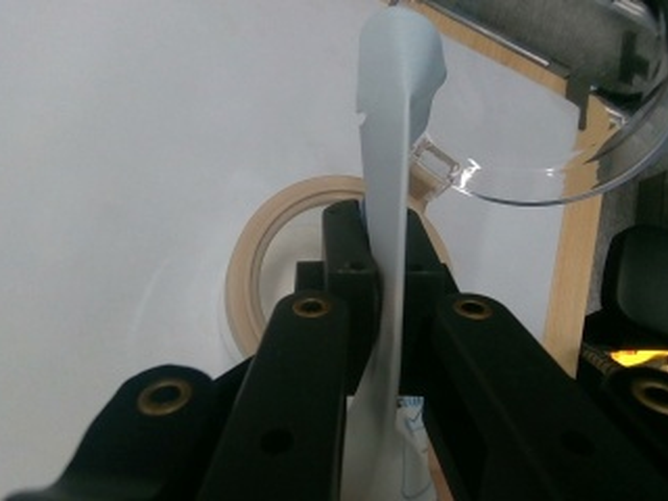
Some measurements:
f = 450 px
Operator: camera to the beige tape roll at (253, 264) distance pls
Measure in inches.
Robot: The depth is 5.9 inches.
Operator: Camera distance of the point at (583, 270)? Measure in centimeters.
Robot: The camera is 31.3 centimeters from the point at (583, 270).
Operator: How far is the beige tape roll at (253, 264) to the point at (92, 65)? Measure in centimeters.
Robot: It comes to 17.6 centimeters.
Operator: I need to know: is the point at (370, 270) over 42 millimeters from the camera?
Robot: Yes
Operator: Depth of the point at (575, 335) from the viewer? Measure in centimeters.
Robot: It's about 29.6 centimeters away.
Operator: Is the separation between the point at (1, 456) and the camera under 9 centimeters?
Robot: No
